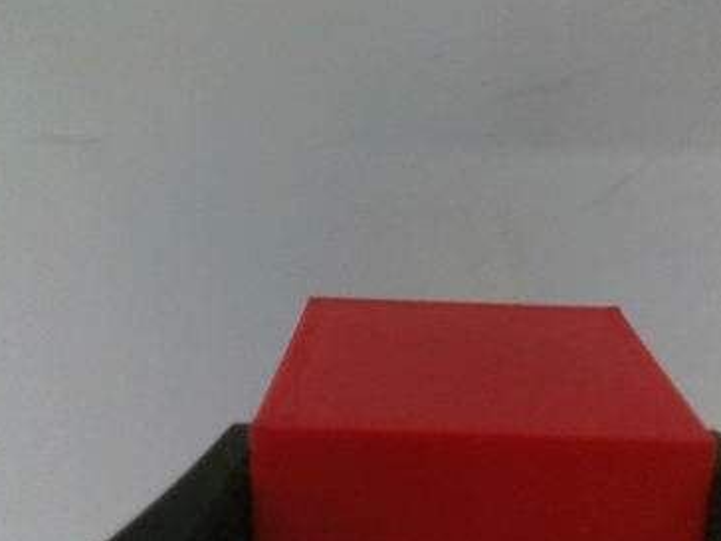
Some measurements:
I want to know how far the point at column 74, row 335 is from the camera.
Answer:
22.9 cm
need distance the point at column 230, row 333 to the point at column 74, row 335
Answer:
3.8 cm
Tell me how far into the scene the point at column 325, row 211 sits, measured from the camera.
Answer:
22.5 cm
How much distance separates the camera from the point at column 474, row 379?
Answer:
12.2 cm
